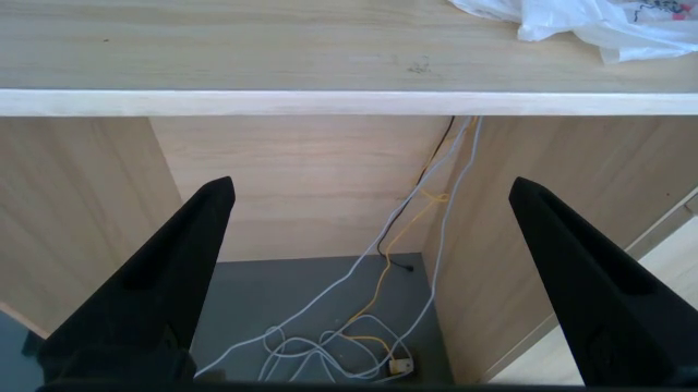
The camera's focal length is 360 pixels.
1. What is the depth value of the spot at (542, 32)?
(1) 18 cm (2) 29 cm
(2)
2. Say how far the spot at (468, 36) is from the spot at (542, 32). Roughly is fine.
6 cm
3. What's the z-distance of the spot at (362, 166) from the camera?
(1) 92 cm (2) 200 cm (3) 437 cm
(1)
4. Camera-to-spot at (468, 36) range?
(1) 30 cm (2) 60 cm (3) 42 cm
(1)
